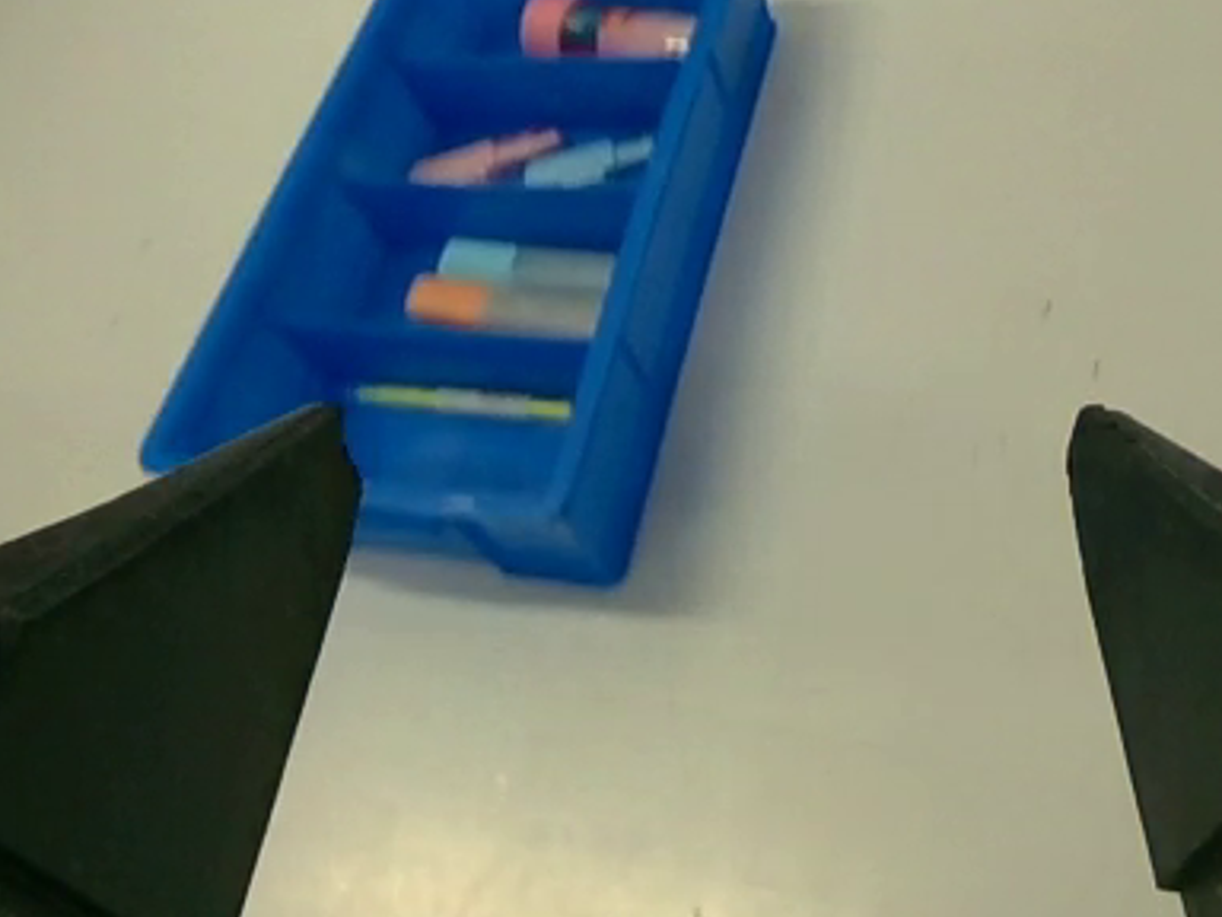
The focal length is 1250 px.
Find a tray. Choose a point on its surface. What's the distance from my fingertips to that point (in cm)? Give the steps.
Where the fingertips would meet: pixel (707, 438), depth ≈ 14.9 cm
Tray: pixel (682, 288), depth ≈ 56.3 cm
Forward = object depth - fingertip depth = 56.3 - 14.9 = 41.4 cm
Right of the fingertips ≈ -2.7 cm
Down from the fingertips ≈ -1.4 cm
Straight-line distance = √(forward² + right² + down²) = √(41.4² + (-2.7)² + (-1.4)²) = 41.5 cm
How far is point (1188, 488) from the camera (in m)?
0.113
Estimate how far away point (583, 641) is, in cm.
50.6
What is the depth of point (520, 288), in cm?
59.1
